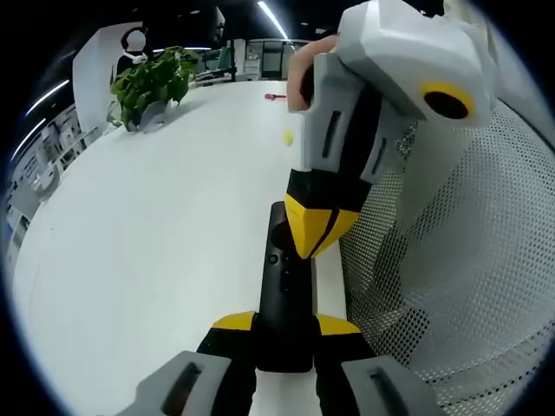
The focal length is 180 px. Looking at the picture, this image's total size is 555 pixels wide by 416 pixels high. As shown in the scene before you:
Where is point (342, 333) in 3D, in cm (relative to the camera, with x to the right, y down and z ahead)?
(2.7, 5.3, 7.3)

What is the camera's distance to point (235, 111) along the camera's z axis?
42.6cm

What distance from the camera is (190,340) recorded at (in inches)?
4.16

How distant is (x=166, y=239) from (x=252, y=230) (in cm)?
9.4

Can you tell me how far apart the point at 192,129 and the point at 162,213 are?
27.2 cm

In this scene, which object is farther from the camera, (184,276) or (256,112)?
(256,112)

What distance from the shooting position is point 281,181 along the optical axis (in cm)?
22.7

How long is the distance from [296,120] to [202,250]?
0.14 m

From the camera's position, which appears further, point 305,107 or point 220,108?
point 220,108

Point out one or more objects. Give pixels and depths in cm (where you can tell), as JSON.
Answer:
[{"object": "perforated mesh panel", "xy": [468, 286]}, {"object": "potted plant", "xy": [152, 87]}, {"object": "remote control", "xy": [286, 295], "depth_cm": 12.4}]

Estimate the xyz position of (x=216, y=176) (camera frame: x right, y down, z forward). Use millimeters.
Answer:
(-95, -62, 230)

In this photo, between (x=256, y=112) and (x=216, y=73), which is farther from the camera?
(x=216, y=73)

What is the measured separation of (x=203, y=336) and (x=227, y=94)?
817mm

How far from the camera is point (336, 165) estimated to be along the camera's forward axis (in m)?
0.10

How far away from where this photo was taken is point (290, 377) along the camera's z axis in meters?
0.10

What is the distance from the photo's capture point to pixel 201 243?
163 millimetres

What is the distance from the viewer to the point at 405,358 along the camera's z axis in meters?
0.10

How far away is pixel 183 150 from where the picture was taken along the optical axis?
11.02 inches
